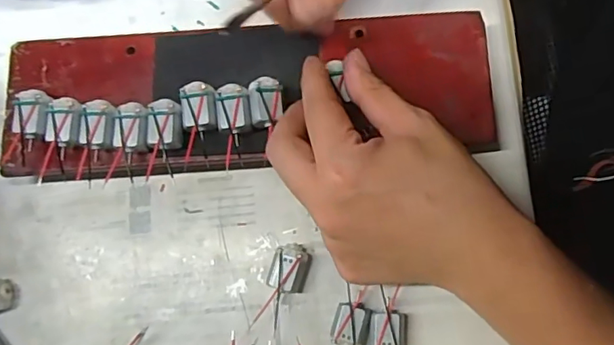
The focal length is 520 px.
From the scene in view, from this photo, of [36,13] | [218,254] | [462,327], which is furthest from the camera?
[36,13]

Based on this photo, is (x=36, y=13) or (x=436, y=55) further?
(x=36, y=13)

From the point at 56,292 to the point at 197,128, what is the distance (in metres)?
0.14

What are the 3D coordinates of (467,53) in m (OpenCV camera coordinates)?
(0.094, -0.070, 0.301)

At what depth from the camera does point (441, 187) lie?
23.1 cm

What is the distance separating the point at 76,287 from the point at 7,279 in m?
0.04

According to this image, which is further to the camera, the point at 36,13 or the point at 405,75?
the point at 36,13

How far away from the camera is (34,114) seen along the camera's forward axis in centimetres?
31.1

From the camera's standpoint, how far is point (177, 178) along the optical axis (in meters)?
0.34

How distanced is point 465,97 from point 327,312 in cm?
15.1

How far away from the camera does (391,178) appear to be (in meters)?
0.23

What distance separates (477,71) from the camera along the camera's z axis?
30.0 cm

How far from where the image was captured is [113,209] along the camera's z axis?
1.104 ft

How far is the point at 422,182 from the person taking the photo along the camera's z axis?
23.2 centimetres

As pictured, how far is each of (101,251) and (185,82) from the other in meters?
0.12

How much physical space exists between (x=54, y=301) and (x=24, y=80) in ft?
0.45

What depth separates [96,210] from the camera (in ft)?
1.11

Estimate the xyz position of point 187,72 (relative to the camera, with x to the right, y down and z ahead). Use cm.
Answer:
(-6.9, -5.8, 31.1)

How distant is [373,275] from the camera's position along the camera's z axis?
0.26 m

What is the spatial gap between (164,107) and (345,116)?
0.11 m

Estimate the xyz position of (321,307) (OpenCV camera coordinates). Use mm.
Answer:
(9, 81, 307)

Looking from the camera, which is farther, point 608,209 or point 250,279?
point 608,209

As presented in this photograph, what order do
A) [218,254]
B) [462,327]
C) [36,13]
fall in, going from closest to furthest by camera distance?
[462,327] → [218,254] → [36,13]
